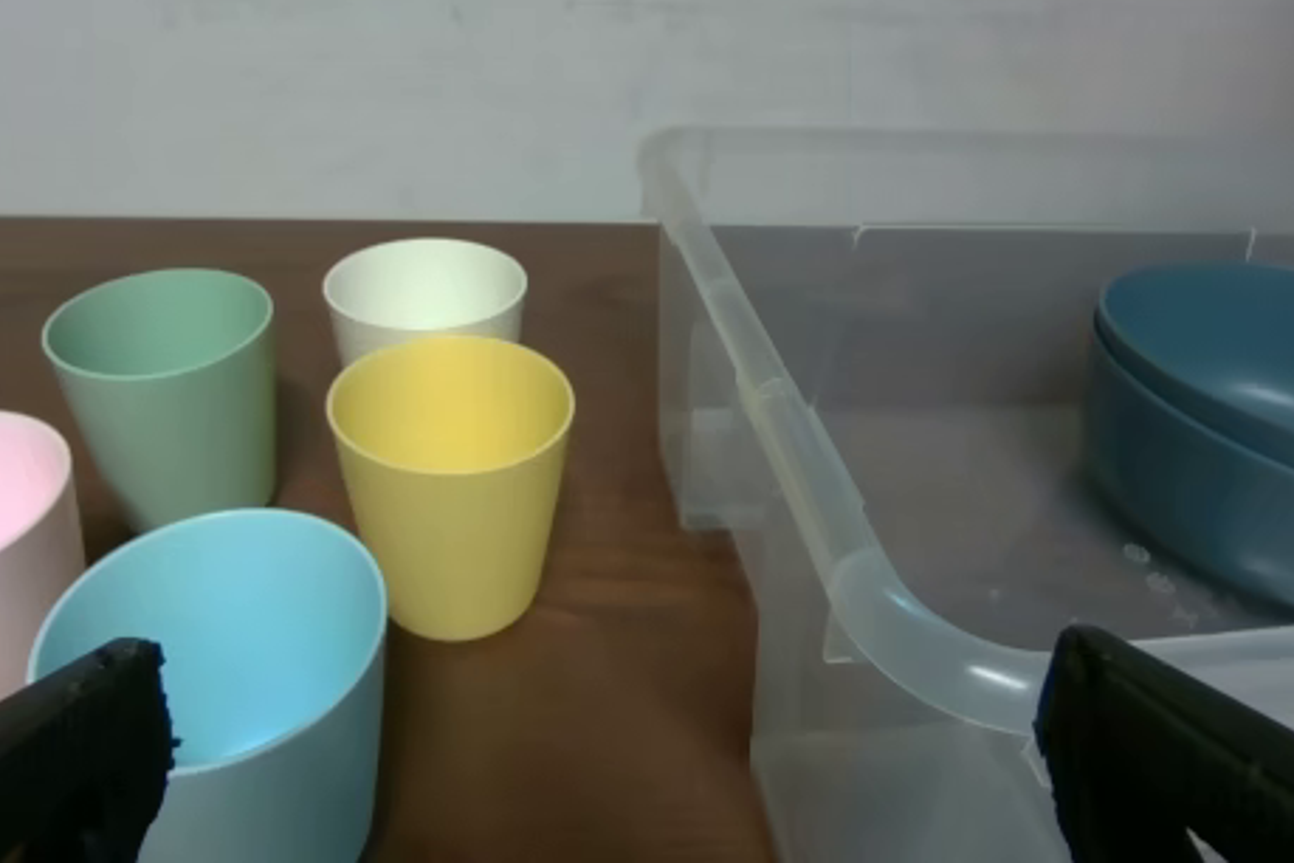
Q1. What gripper opening do I need for the yellow cup near (452,407)? Report lengths in inches.
A1. 2.5 inches.

Q2. how big is the yellow cup near (452,407) lengthwise
Report lengths in inches.
A2. 3.9 inches.

Q3. In this picture, how far from the camera is the yellow cup near (452,407)? Report lengths in inches.
A3. 12.9 inches.

